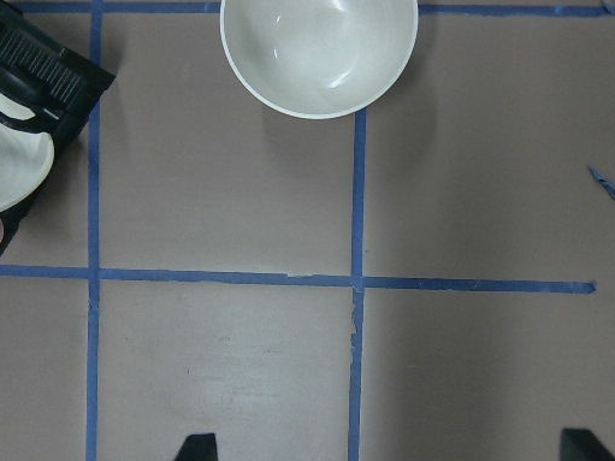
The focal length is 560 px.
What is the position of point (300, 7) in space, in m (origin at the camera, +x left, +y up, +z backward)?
(0.006, 0.189, -0.479)

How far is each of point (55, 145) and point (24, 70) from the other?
7.6 cm

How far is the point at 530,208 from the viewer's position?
477 millimetres

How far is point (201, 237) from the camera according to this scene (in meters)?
0.510

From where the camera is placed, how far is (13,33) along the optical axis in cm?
51.6

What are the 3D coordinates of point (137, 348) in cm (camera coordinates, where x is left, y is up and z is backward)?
(15.4, -10.8, -51.7)

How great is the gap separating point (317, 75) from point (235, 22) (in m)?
0.082

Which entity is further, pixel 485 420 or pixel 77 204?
pixel 77 204

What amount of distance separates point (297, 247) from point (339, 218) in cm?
4.6

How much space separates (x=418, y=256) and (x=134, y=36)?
321 millimetres

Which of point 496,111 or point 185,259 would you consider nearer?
point 496,111

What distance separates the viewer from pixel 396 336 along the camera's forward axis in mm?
492

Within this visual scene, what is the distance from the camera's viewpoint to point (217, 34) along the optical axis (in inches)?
19.90

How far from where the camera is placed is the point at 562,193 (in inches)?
18.65

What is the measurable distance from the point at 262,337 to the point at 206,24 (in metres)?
0.284

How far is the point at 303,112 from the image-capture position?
0.436 metres

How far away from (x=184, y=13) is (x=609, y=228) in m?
0.418

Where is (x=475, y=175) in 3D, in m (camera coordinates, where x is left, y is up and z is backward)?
(-0.147, 0.049, -0.482)

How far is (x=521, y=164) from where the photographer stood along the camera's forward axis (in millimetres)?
477

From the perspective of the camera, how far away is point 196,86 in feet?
1.667
